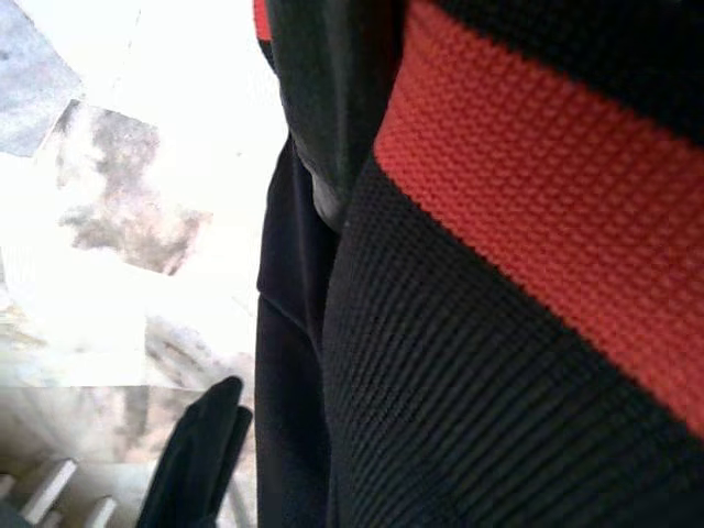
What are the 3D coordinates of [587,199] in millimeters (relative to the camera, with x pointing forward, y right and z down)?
(68, 37, -11)

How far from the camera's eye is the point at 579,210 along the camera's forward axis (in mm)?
69

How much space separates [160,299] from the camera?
90.6cm

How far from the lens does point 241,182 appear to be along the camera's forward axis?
762 mm

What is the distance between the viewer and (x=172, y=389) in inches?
40.94

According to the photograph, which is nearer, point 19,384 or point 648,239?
point 648,239

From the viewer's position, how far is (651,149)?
0.215 ft

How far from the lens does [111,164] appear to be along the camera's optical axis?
761 mm

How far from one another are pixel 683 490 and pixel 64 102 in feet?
2.911

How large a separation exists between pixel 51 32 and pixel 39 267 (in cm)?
45.6

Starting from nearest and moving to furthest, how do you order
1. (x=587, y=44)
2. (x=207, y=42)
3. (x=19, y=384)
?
1. (x=587, y=44)
2. (x=207, y=42)
3. (x=19, y=384)

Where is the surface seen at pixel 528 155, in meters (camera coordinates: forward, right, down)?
(0.071, 0.029, -0.019)

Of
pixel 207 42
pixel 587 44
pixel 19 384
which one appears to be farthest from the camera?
pixel 19 384

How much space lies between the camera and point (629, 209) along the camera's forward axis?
67mm

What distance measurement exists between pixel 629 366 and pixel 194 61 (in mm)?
742

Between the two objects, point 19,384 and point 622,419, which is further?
point 19,384

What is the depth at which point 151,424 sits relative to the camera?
1.107 meters

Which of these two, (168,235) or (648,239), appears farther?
(168,235)

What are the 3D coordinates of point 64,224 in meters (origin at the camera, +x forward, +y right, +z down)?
(0.830, -0.546, -0.089)

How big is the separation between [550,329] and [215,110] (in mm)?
729

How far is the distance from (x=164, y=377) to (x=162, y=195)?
46.2 cm

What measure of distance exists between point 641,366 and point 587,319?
0.034 feet

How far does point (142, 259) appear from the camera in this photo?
858 mm
